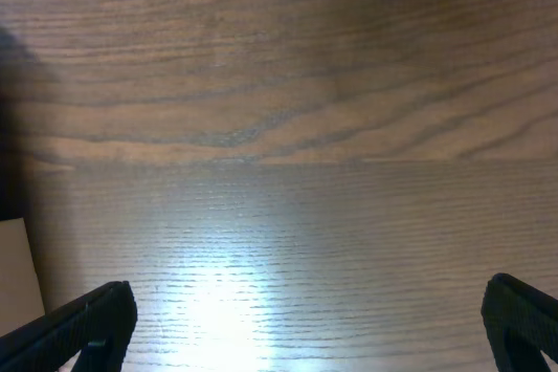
Looking at this photo, what's the depth of the cardboard @ (4, 304)? I need it in centimeters. Answer: The camera is separated from the cardboard @ (4, 304) by 23.2 cm.
Is the cardboard @ (4, 304) further left than the gripper is? Answer: yes
